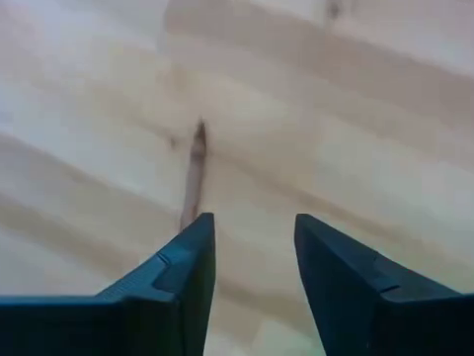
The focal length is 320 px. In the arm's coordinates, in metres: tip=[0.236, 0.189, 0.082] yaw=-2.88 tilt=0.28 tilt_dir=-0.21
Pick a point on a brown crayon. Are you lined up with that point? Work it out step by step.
Brown crayon: at (193, 178)
Going straight down, the gripper lands at: (286, 174)
Offset right in the picture ≈ -0.060 m
Offset up in the picture ≈ -0.006 m
Picture right, in the arm's axes = (cos(yaw), sin(yaw)) = (cos(-2.88), sin(-2.88)) = (-0.966, -0.259)
Picture up, in the arm's axes = (-sin(yaw), cos(yaw)) = (0.259, -0.966)
Move = offset right × picture right + offset up × picture up = -0.060 × (-0.966, -0.259) + (-0.006) × (0.259, -0.966) = (0.056, 0.021) m
Goal = tip + move = (0.236, 0.189) + (0.056, 0.021) = (0.292, 0.210) m
Length of the move = √(0.056² + 0.021²) = 0.060 m
Lined up (within 0.02 m)? 0.060 ≥ 0.02, so no
